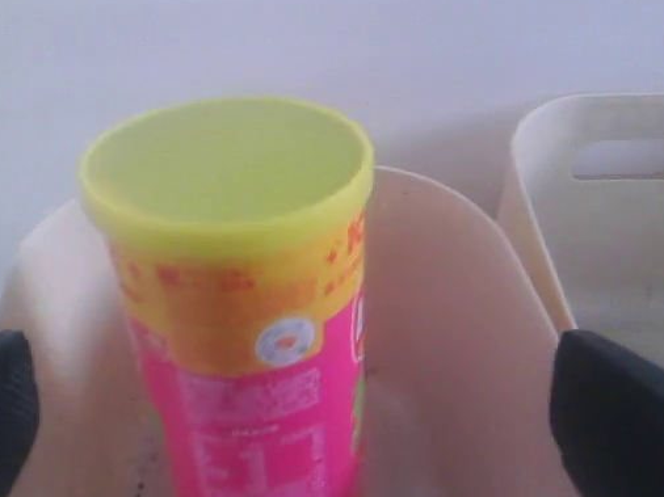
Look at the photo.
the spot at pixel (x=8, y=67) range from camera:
25cm
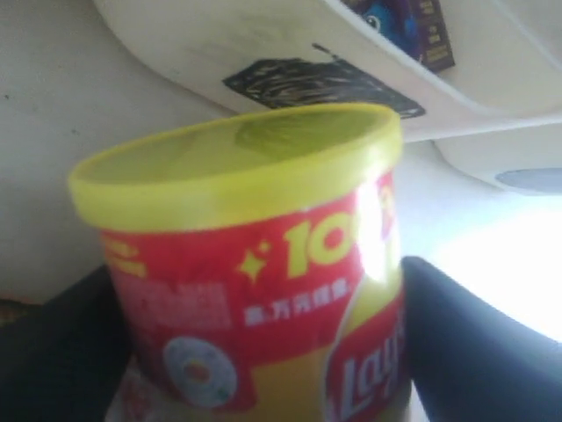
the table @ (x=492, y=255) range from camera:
30cm
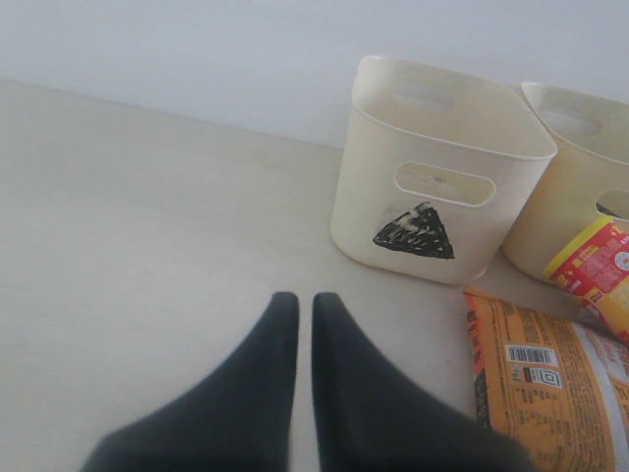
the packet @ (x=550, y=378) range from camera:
33cm
